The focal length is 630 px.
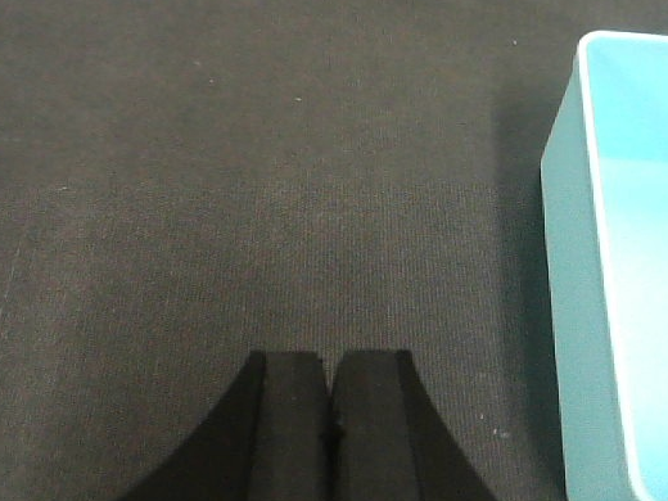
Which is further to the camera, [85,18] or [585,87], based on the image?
[85,18]

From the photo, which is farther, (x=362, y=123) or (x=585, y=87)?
(x=362, y=123)

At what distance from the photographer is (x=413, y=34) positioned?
467 millimetres

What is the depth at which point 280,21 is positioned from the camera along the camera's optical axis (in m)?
0.467

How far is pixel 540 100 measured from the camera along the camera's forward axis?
44.3cm

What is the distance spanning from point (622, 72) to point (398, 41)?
16.1 centimetres

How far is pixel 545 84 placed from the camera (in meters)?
0.450

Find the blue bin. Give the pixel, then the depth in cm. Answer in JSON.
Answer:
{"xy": [655, 303], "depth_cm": 38.0}

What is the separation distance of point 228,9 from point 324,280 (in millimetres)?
232

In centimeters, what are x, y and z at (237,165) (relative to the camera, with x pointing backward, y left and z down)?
(-41.0, 6.3, -5.6)

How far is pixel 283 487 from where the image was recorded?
81 millimetres

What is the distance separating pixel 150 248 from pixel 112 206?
4.0cm

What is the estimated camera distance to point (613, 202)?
1.342 ft

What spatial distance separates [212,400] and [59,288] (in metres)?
0.113

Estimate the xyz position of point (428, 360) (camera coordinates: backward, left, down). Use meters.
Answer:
(-0.362, -0.053, 0.061)

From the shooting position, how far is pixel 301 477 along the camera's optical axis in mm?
82

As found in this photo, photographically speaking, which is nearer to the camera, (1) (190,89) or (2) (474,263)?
(2) (474,263)

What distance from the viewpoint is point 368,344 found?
363 mm
